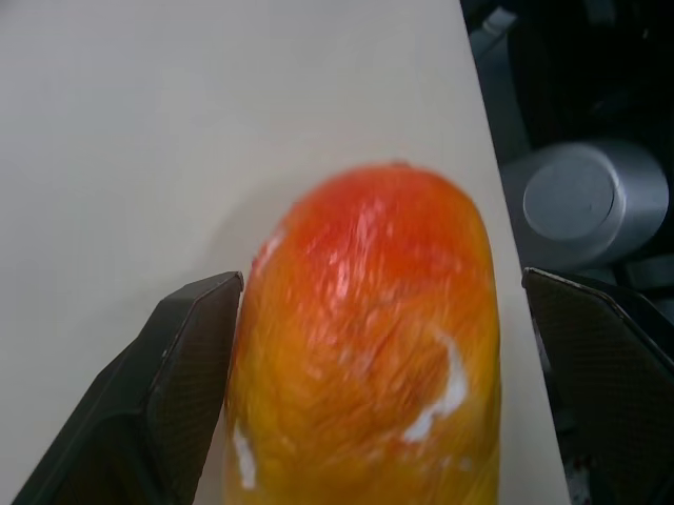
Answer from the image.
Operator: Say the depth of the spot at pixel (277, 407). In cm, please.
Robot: 6.9 cm
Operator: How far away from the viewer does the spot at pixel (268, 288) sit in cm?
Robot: 7.6 cm
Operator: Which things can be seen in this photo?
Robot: A red, orange and yellow mango-like object, two dark gripper fingers, a pale flat surface and a grey cylindrical object are in view.
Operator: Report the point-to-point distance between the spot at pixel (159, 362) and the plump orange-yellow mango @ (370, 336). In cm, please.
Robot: 3.3 cm
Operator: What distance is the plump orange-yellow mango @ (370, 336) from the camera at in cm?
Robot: 6.9 cm
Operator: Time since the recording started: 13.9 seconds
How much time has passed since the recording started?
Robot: 13.9 seconds have passed since the recording started.
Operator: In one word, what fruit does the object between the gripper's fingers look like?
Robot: Mango
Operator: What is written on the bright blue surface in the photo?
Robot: The large flat surface is pale grey or white rather than bright blue, and no writing is visible on it.
